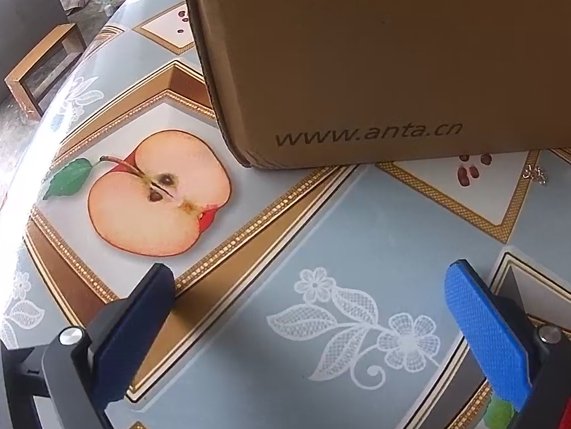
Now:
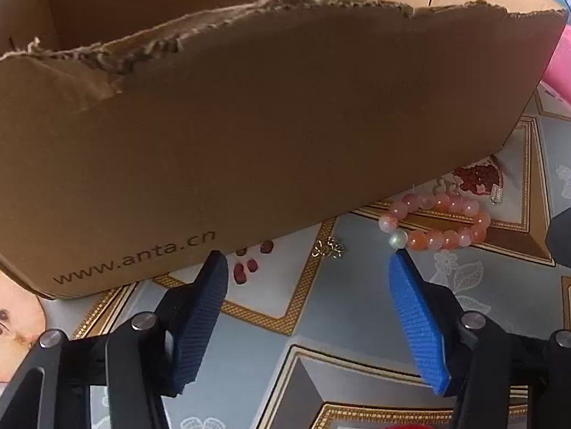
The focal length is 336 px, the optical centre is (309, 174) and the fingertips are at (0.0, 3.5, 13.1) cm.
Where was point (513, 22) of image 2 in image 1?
out of view
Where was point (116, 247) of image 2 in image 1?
[376, 114]
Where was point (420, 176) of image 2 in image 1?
out of view
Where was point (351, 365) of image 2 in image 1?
[550, 284]
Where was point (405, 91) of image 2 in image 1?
out of view
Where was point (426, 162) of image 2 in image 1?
out of view
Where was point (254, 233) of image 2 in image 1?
[484, 141]
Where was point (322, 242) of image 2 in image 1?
[530, 166]
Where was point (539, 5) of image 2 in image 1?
out of view
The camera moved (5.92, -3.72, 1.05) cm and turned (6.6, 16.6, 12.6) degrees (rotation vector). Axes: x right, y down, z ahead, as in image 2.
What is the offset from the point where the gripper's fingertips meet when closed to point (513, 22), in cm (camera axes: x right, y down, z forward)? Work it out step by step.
Same point in image 1: out of view, so can't triangulate
Depth by eye: about 11.5 cm
Right of the camera: about 8.9 cm
Down from the camera: about -6.6 cm
Offset = (right, down, depth) - fingertips = (8.9, -6.6, 11.5) - (0.0, 3.5, 13.1) = (8.9, -10.1, -1.6) cm
Would the fingertips close on that exact spot? no
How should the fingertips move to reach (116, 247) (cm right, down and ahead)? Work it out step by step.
Same point in image 1: (376, 114)
Lens distortion: too large to triangulate
Depth by eye: about 11.1 cm
Right of the camera: about -7.4 cm
Down from the camera: about 2.8 cm
Offset = (right, down, depth) - fingertips = (-7.4, 2.8, 11.1) - (0.0, 3.5, 13.1) = (-7.4, -0.7, -2.0) cm
Would the fingertips close on that exact spot? no
